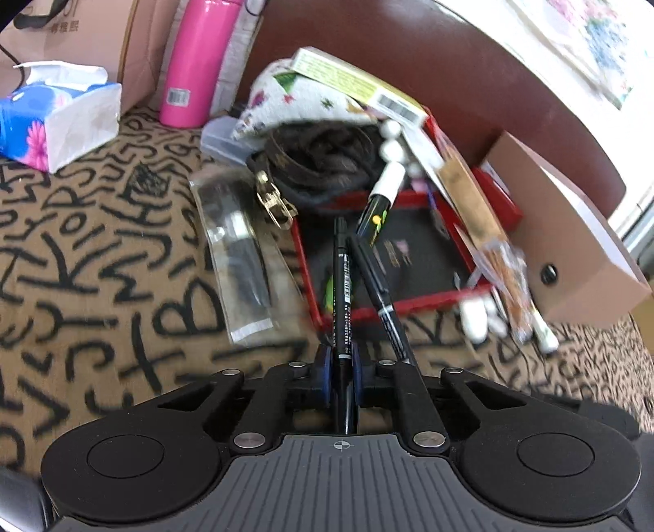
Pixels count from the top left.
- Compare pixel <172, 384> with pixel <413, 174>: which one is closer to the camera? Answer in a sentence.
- Comparing pixel <172, 384> and pixel <413, 174>, the smaller distance from the camera belongs to pixel <172, 384>.
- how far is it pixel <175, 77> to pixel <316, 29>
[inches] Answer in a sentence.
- A straight line from pixel <175, 77> to pixel <316, 29> would be 6.8 in long.
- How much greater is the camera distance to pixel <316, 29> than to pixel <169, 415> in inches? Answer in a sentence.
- From the viewpoint, pixel <316, 29> is farther than pixel <169, 415> by approximately 8.3 in.
